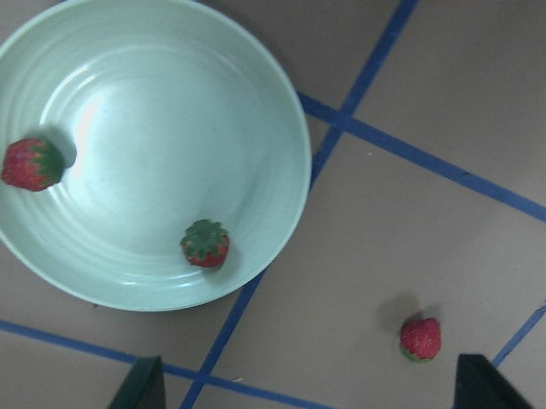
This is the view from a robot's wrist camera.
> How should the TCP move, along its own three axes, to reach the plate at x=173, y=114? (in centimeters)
left 7.4 cm; up 8.9 cm; forward 15.2 cm
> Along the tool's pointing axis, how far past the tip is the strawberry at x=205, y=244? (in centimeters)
15.4 cm
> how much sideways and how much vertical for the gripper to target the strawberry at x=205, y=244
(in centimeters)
left 5.7 cm; up 1.0 cm
